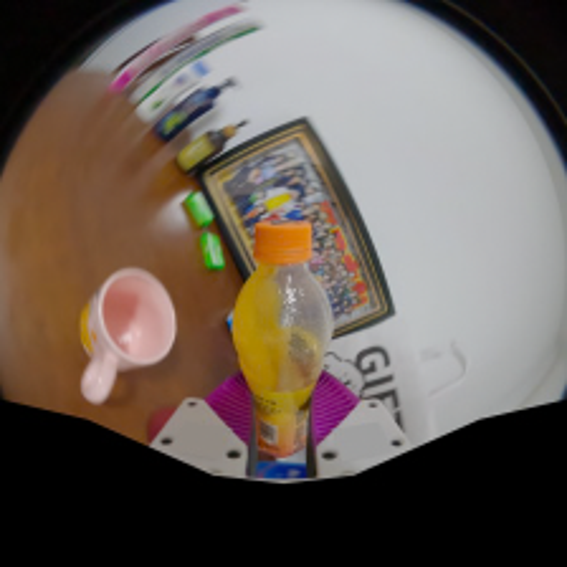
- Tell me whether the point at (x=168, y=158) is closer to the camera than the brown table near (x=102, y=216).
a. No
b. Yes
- a
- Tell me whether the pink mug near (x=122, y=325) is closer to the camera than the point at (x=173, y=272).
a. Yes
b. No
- a
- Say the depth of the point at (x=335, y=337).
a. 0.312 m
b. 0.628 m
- b
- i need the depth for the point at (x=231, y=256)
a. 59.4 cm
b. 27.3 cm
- a
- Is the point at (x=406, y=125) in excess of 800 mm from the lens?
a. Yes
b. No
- b
